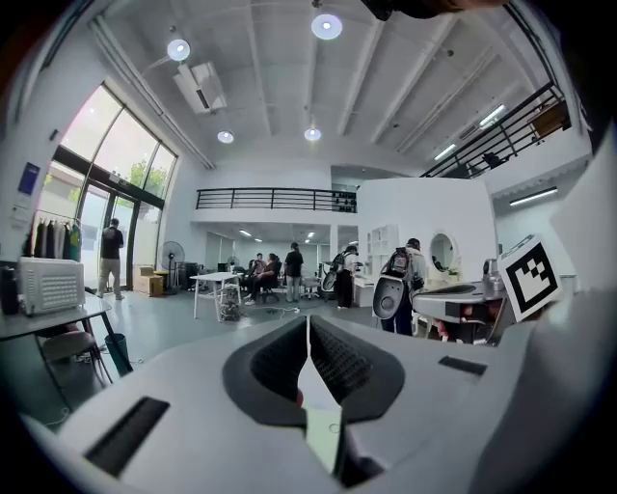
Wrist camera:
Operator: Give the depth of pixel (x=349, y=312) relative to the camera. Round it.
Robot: about 340 cm
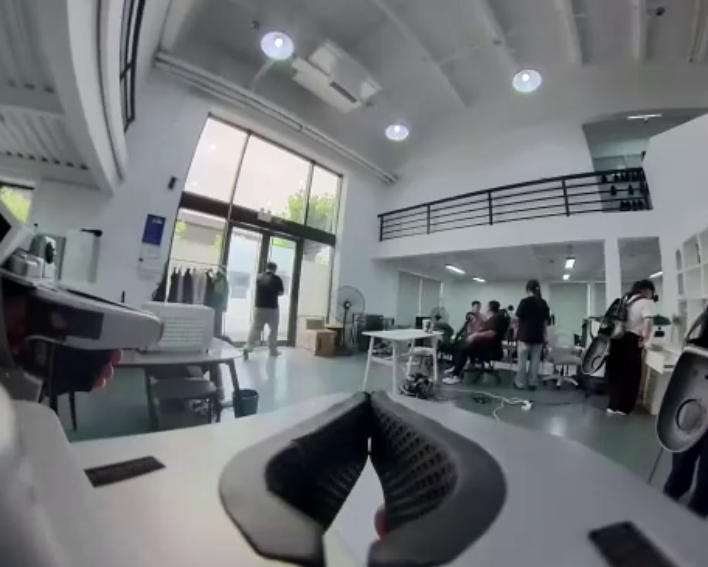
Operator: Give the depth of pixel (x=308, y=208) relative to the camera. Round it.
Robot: about 628 cm
